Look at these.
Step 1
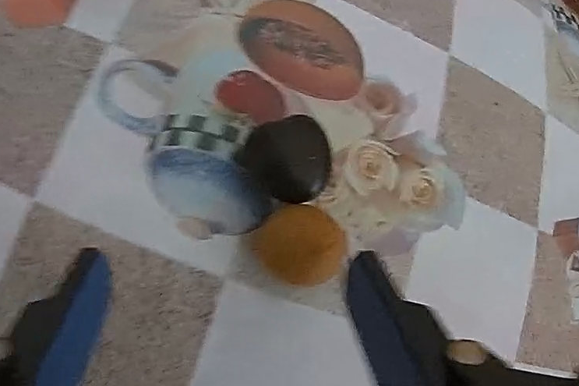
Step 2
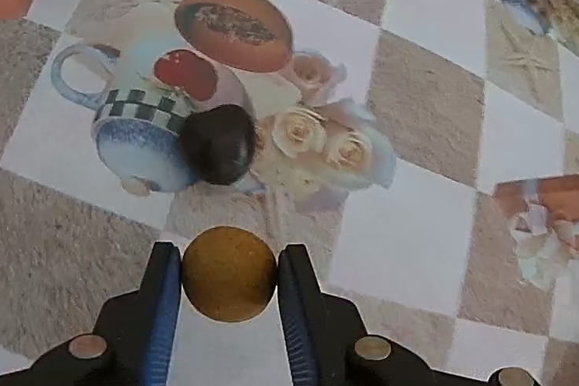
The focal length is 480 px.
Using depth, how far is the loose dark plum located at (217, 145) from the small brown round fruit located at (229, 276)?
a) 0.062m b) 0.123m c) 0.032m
a) 0.062m
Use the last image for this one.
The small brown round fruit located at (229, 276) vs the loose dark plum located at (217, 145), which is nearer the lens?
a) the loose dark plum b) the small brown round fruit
b) the small brown round fruit
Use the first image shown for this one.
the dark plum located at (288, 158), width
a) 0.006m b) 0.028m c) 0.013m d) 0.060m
b) 0.028m
